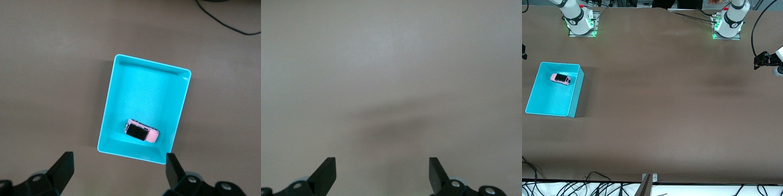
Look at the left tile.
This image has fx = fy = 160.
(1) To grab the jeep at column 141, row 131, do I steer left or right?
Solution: right
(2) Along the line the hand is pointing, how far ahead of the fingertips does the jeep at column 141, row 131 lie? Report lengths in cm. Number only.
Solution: 38.3
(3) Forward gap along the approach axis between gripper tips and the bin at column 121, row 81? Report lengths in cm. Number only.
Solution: 42.6
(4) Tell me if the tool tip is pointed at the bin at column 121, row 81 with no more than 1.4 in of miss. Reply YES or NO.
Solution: NO
